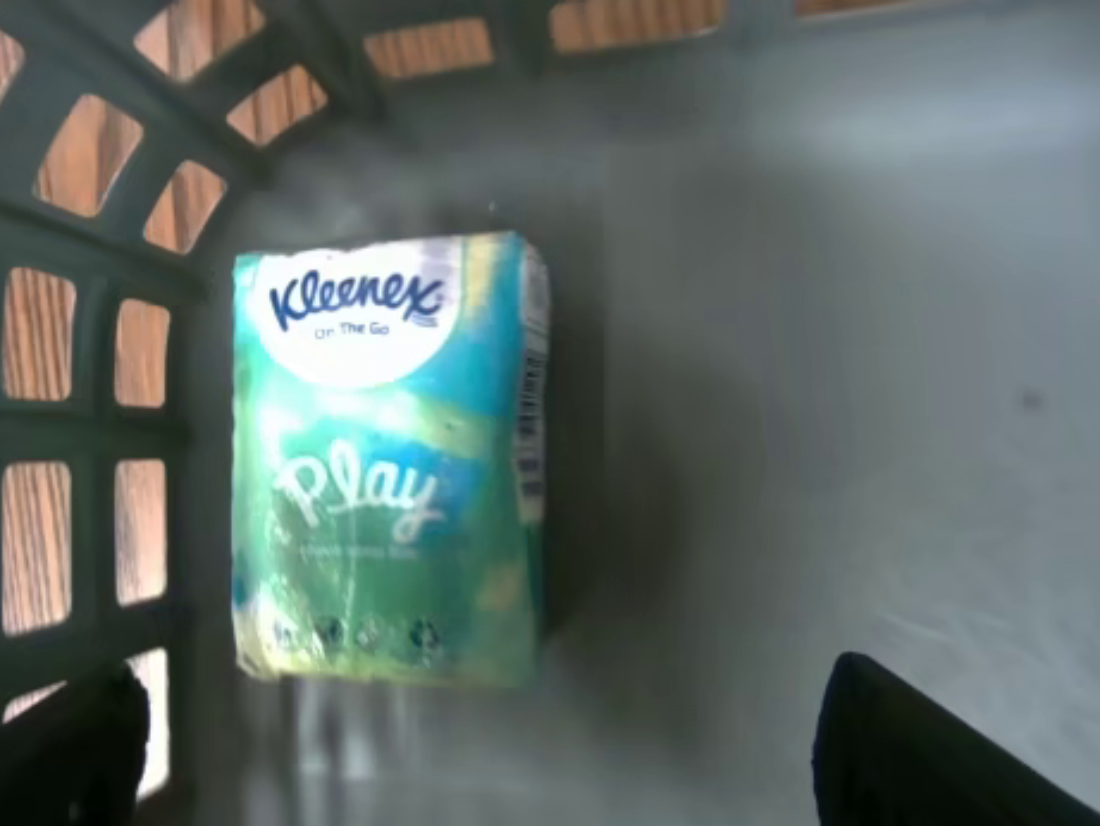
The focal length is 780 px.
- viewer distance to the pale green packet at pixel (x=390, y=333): 0.13 m.
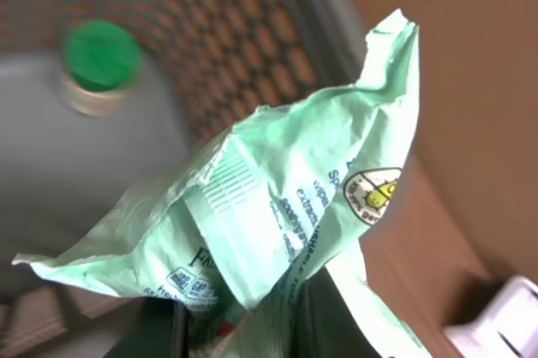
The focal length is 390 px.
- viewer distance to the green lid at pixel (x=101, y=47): 0.36 m.
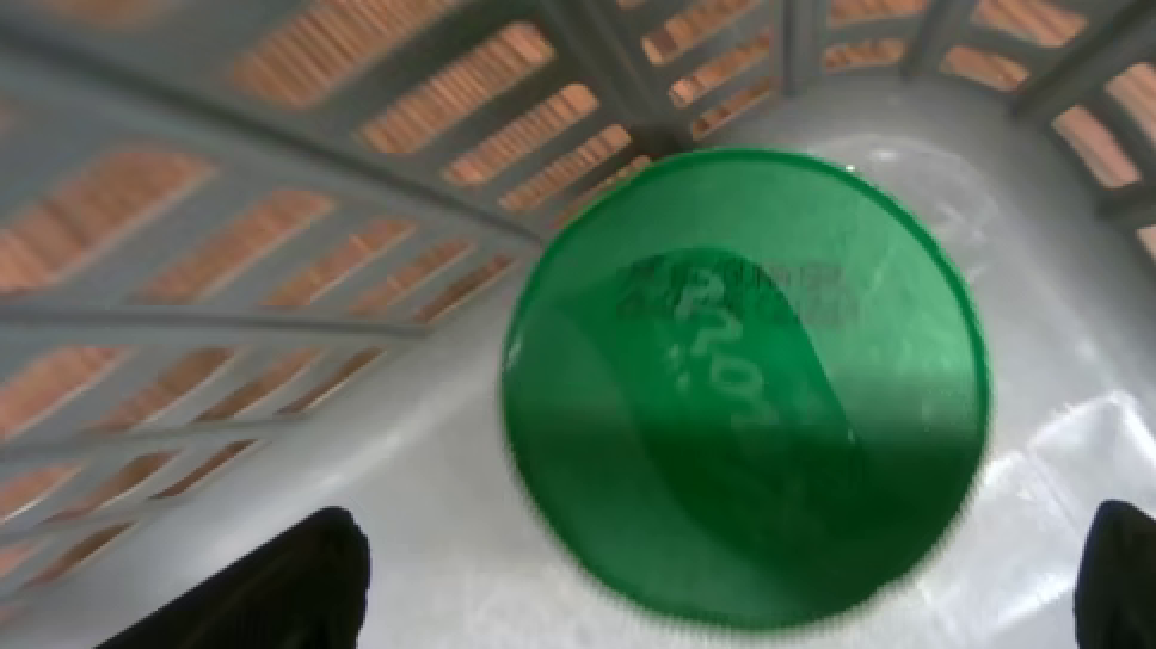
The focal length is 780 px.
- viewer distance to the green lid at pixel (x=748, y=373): 0.10 m.
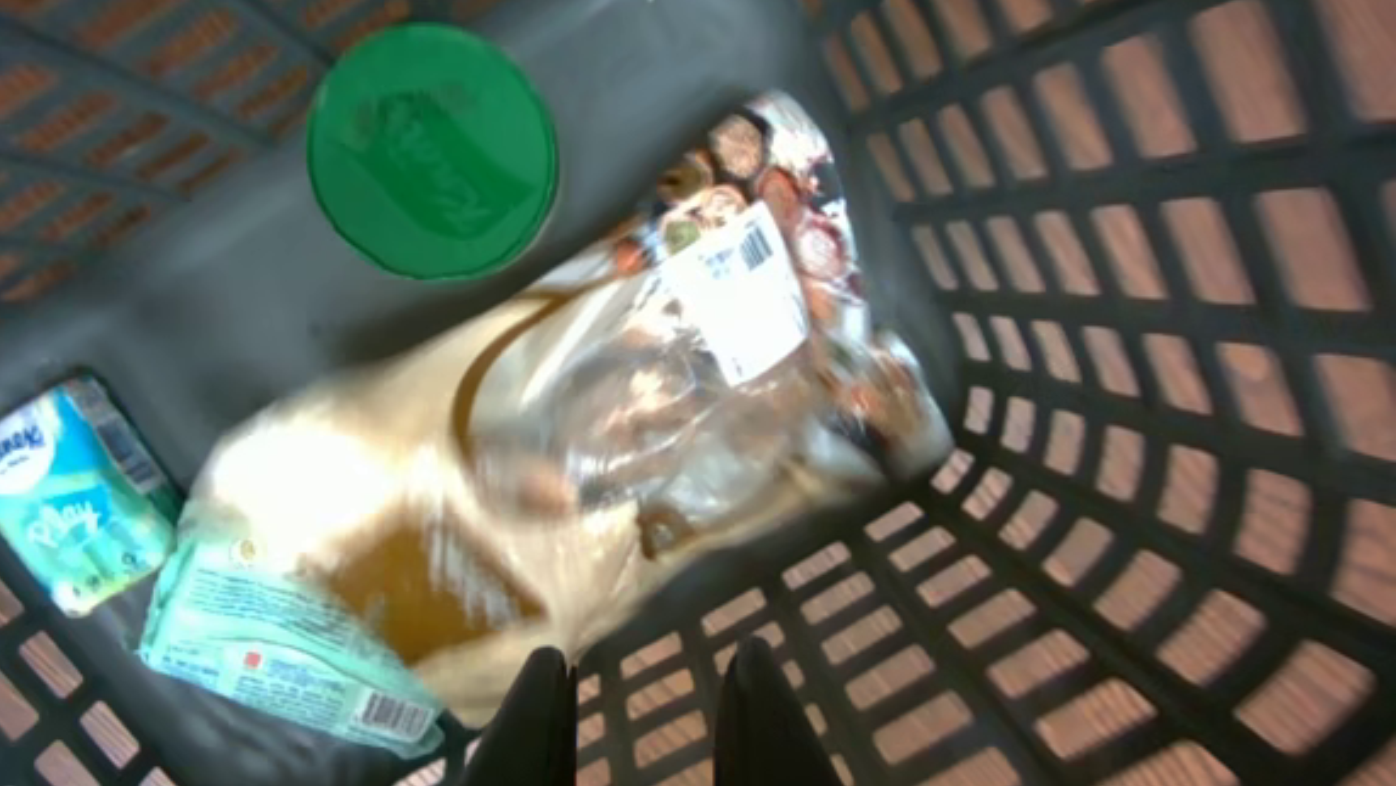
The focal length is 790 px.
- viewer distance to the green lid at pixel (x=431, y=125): 0.21 m.
